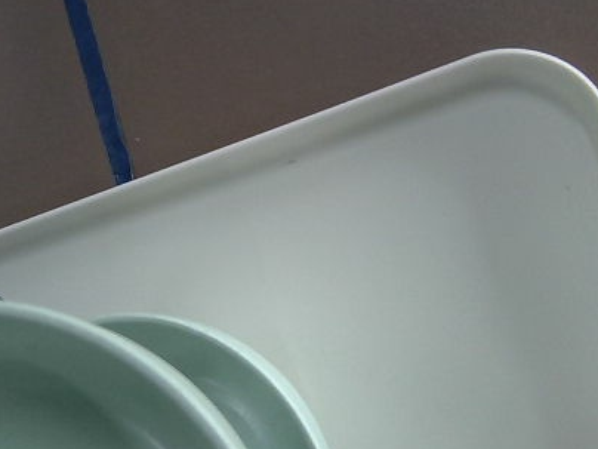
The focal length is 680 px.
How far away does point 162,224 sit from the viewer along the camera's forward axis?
278 mm

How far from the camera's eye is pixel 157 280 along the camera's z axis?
0.278 m

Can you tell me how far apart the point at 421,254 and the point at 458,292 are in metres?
0.019

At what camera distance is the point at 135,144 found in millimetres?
284

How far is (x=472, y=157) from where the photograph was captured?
0.249 meters

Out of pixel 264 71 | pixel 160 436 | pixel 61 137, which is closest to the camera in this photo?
pixel 160 436

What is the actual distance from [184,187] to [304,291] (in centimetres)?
6.4

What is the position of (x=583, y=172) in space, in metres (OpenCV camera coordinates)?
(0.095, -0.017, 0.240)

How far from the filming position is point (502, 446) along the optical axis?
24.6 cm

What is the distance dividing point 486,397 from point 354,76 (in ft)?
0.413

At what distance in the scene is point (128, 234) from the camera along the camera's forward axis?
0.923 ft

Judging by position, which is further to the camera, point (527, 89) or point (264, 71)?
point (264, 71)

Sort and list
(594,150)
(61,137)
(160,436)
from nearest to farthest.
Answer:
1. (160,436)
2. (594,150)
3. (61,137)

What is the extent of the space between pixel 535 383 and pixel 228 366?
0.110 meters

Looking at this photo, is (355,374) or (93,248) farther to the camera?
(93,248)

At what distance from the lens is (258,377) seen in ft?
0.857

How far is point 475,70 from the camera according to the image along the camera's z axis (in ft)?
0.812

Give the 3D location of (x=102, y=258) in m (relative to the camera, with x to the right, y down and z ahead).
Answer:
(-0.083, 0.014, 0.284)

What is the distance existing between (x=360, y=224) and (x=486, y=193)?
0.148ft

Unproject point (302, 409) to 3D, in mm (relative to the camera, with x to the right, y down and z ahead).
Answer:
(1, 70, 260)

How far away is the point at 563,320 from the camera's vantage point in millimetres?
242

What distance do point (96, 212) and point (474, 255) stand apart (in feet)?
0.499
